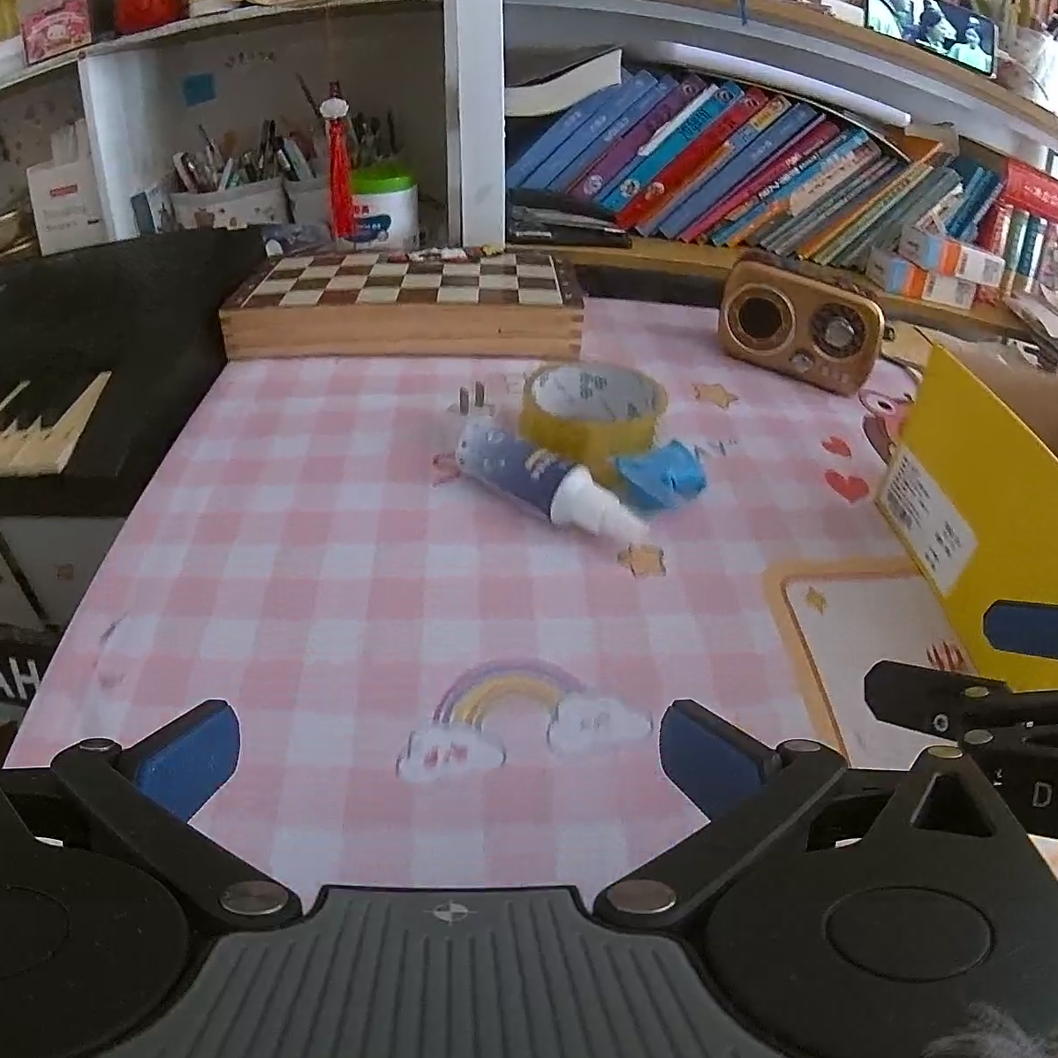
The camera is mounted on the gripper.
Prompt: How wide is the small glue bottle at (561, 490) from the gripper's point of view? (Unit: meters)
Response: 0.030

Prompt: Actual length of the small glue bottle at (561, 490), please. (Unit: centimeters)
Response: 11.6

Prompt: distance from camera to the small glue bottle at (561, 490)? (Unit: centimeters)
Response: 32.8

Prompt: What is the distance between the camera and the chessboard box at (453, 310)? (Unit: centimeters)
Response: 46.8

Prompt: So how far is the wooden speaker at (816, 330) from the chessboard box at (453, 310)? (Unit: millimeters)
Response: 288

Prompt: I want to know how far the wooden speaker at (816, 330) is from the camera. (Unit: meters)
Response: 0.443

